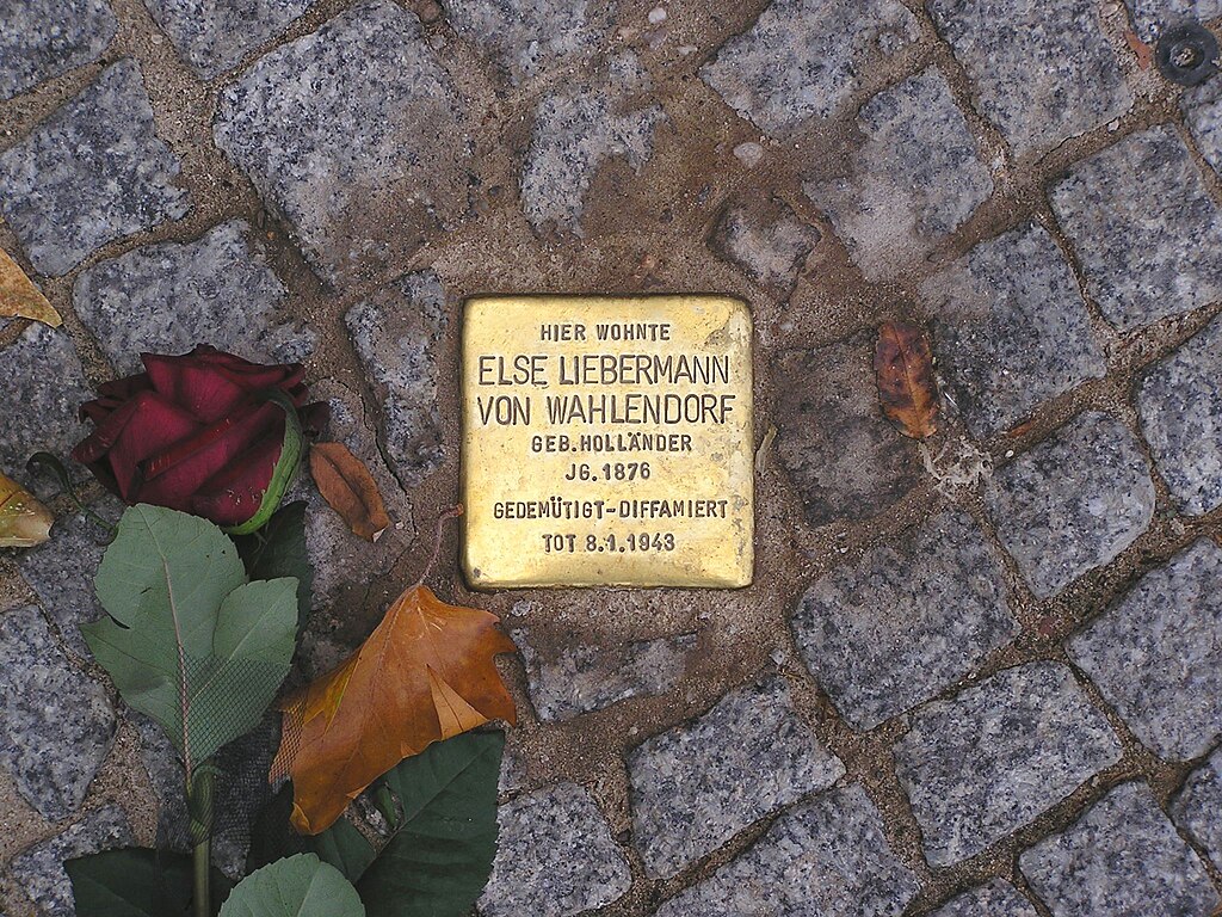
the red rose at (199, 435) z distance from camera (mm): 400
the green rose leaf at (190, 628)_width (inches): 2.5
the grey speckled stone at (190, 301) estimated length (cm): 8.3
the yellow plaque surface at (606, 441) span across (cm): 11.3
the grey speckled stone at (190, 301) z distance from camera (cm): 45.0
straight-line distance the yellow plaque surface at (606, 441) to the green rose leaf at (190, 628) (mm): 148
